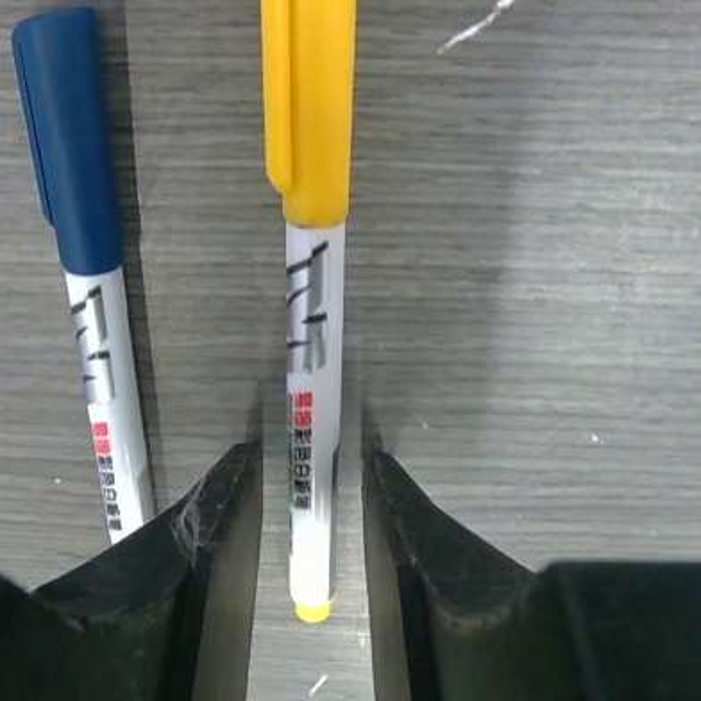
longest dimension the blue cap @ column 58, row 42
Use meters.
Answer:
About 0.040 m.
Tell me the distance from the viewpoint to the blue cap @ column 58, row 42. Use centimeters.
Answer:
About 10.2 cm.
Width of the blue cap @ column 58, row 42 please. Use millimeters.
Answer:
About 12 mm.
